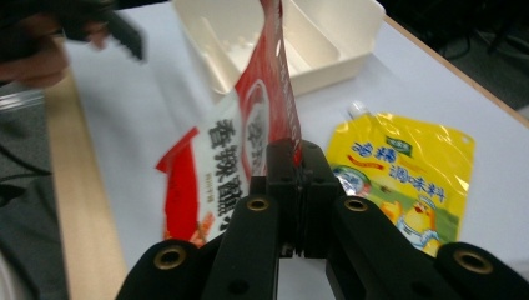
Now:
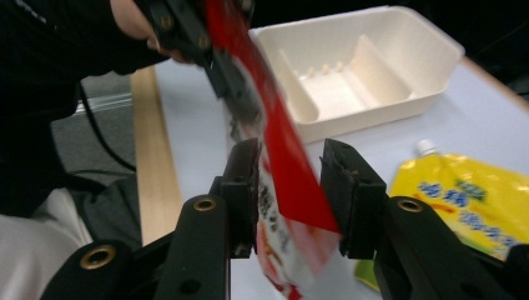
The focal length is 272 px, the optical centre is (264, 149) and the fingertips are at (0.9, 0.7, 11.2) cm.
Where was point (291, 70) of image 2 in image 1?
[216, 39]
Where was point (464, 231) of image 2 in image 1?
[393, 186]
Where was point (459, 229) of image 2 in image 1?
[388, 184]
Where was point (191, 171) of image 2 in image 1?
[116, 167]
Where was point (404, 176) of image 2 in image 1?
[338, 139]
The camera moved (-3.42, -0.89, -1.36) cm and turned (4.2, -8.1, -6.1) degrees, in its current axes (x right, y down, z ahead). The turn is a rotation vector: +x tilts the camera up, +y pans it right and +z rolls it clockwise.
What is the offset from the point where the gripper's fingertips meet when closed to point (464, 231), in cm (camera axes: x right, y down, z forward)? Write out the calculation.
Same point in image 1: (393, 186)
Lens distortion: small, but the shift is too small to rely on once the turn is undone
Depth ≈ 26.3 cm
Right of the camera ≈ 19.6 cm
Down from the camera ≈ 8.0 cm
Offset = (right, down, depth) - fingertips = (19.6, 8.0, 26.3) - (0.9, 0.7, 11.2) = (18.7, 7.3, 15.1) cm
If I closed now, would that point be between the fingertips? no
